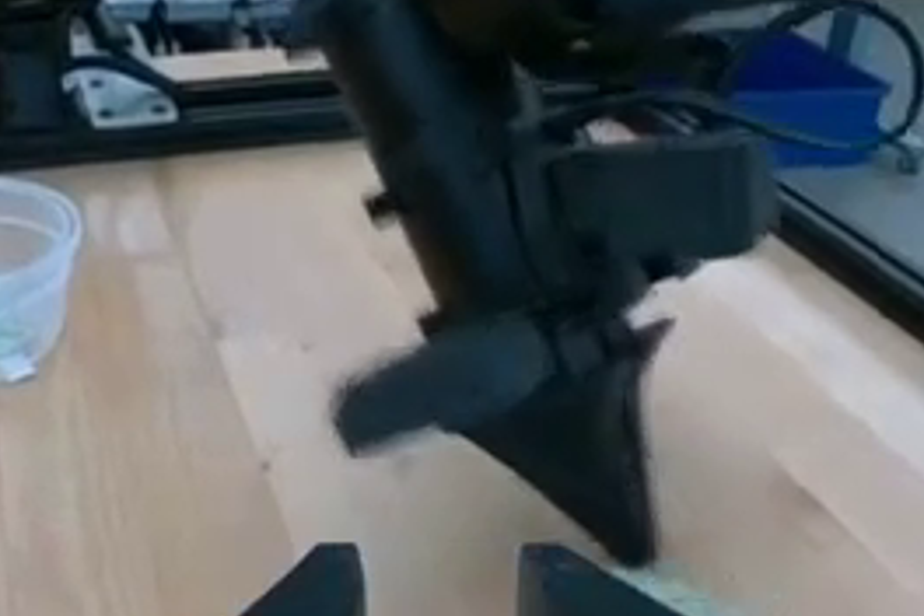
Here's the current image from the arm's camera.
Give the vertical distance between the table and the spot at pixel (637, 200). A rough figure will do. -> roughly 12 centimetres
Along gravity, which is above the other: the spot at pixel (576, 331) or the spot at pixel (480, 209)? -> the spot at pixel (480, 209)
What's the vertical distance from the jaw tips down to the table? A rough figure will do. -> roughly 18 centimetres
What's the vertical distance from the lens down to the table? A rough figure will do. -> roughly 26 centimetres
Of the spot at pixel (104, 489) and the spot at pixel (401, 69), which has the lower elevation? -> the spot at pixel (104, 489)
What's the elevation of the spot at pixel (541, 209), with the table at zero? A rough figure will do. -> roughly 11 centimetres
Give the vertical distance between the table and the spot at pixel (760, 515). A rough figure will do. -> roughly 0 centimetres
